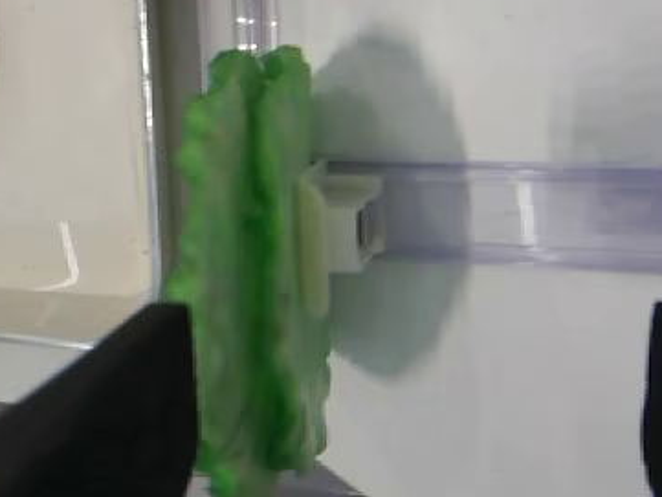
- Between the point at (x=319, y=331) and the point at (x=442, y=316), which is further from where the shot was taken?
- the point at (x=442, y=316)
- What distance is there between the point at (x=633, y=398) and the point at (x=319, y=331)?
- 0.111 m
- Roughly how far is the point at (x=281, y=83) from the point at (x=26, y=187) in the actual scene?
- 0.145 m
- Does the point at (x=26, y=187) appear deeper in the image than the point at (x=237, y=430)?
- yes
- Estimate depth: the point at (x=252, y=340).
- 0.214 m
- Is the point at (x=633, y=398) farther from the camera than the point at (x=281, y=83), or is it the other way around?
- the point at (x=633, y=398)
- What distance is there between the point at (x=442, y=316) and the point at (x=237, y=430)?
- 0.118 m
